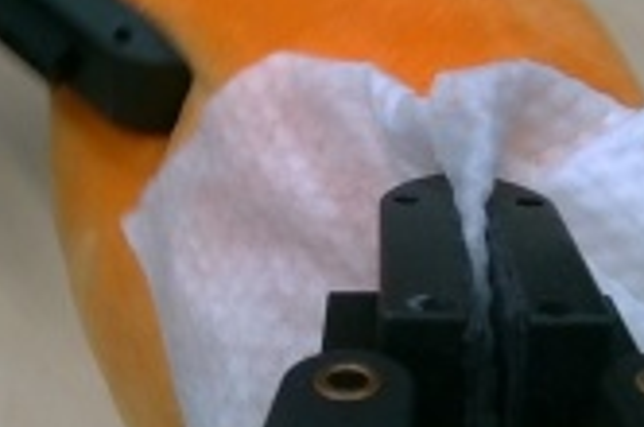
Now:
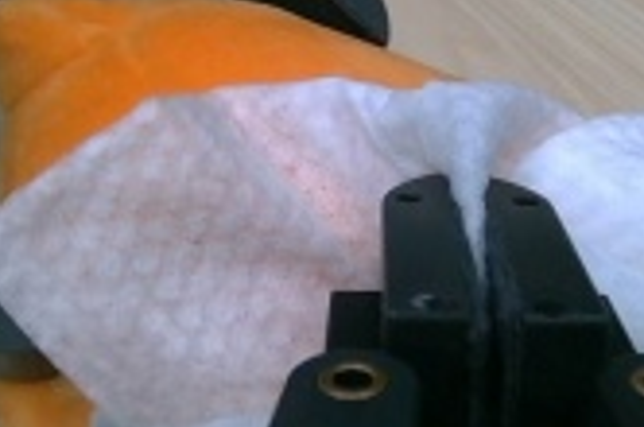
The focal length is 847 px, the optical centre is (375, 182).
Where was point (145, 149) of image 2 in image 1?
moved
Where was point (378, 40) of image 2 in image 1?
moved
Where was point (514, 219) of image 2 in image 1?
on the gripper
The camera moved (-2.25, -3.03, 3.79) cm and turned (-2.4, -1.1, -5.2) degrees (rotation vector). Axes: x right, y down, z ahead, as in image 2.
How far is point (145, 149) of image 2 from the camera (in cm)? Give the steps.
Match in image 1: it moved, so can't triangulate
Depth by eye ≈ 10.3 cm
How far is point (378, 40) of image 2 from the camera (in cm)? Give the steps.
Match in image 1: it moved, so can't triangulate
Depth by eye ≈ 15.5 cm
